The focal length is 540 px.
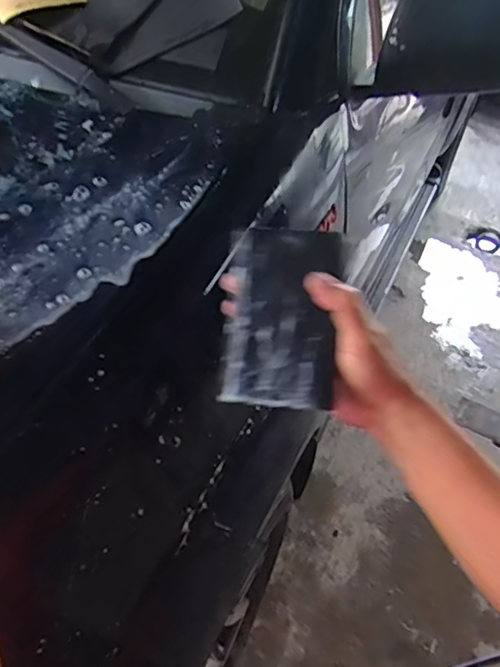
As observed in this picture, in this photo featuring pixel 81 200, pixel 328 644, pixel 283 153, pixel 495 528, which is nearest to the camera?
pixel 495 528

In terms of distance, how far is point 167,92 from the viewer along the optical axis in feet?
2.511

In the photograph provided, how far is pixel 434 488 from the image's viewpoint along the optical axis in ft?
1.364

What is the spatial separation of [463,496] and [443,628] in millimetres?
1396

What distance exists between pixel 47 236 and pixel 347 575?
145.5cm

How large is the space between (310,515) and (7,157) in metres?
1.457

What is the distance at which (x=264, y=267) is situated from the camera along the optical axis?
1.374 ft

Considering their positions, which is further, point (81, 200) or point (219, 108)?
point (219, 108)

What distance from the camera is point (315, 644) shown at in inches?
56.89

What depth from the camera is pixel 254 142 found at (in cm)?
73.2

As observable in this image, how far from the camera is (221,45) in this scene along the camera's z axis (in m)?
0.771

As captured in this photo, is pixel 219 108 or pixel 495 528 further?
pixel 219 108

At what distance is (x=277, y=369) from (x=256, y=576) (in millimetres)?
1043

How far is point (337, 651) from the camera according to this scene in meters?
1.442

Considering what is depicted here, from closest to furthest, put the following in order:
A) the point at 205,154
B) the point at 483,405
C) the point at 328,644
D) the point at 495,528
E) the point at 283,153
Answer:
the point at 495,528, the point at 205,154, the point at 283,153, the point at 328,644, the point at 483,405

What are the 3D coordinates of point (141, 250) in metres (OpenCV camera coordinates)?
(-0.109, -0.083, 0.545)

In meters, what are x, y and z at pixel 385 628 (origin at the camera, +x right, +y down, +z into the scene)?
(0.392, 0.851, 1.502)

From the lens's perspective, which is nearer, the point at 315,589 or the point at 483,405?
the point at 315,589

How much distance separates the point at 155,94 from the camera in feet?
2.504

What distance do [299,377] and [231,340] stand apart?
59 mm

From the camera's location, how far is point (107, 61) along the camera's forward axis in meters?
0.782

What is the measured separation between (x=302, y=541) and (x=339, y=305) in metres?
1.441

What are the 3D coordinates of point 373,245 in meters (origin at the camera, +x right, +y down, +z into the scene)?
(0.566, -0.401, 2.491)
